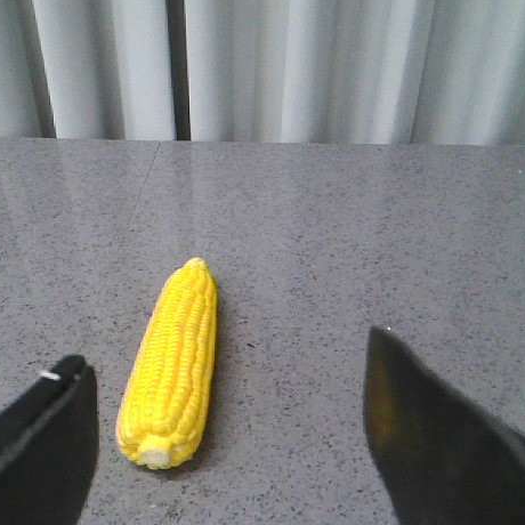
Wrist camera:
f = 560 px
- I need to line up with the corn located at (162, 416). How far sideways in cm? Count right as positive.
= -3.7
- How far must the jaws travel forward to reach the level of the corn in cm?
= 15.3
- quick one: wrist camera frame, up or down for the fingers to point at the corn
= down
